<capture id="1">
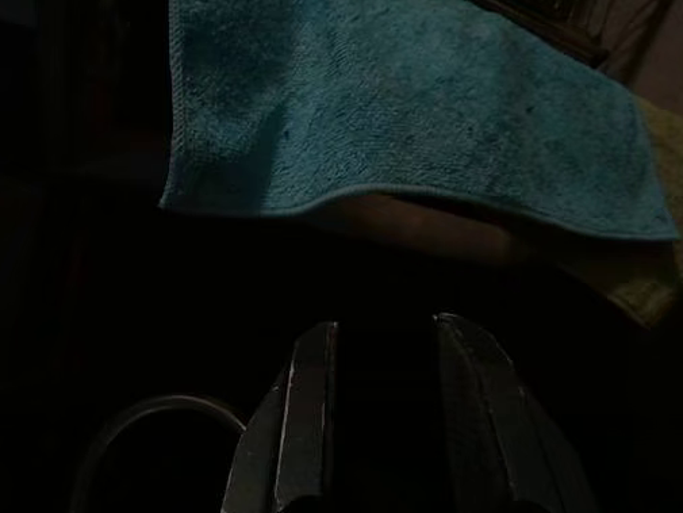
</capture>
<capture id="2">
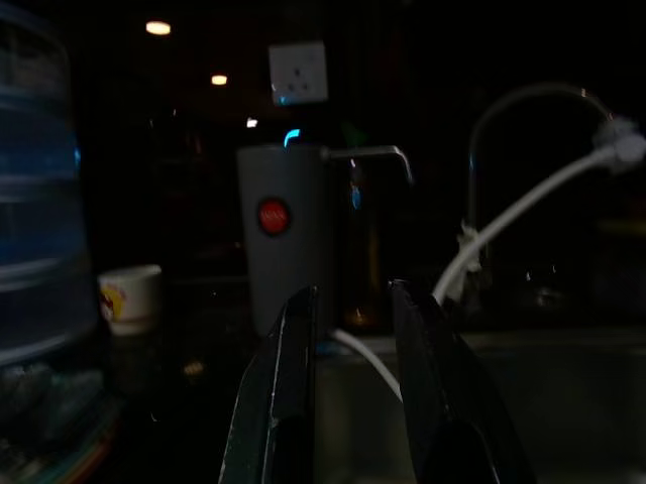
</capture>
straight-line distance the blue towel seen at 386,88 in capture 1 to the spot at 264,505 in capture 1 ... 9.9in.
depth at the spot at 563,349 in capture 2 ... 20.2in.
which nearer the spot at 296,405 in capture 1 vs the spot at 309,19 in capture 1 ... The spot at 296,405 in capture 1.
